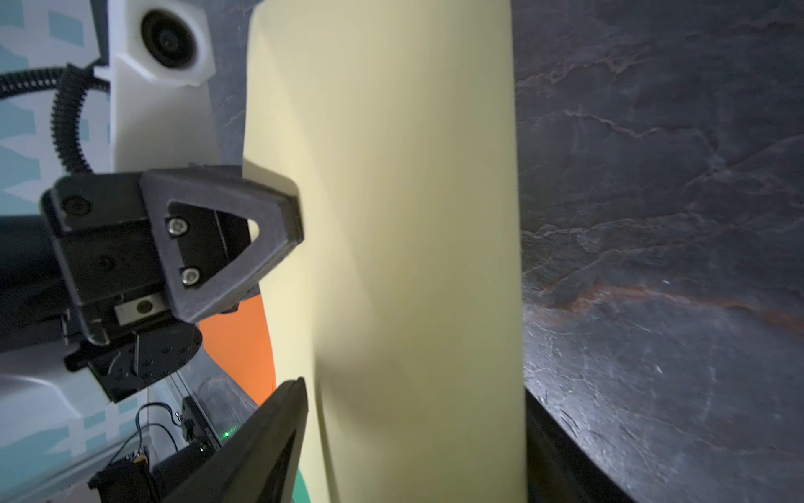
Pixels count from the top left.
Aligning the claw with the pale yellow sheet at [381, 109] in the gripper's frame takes 0 inches to the left and 3 inches up.
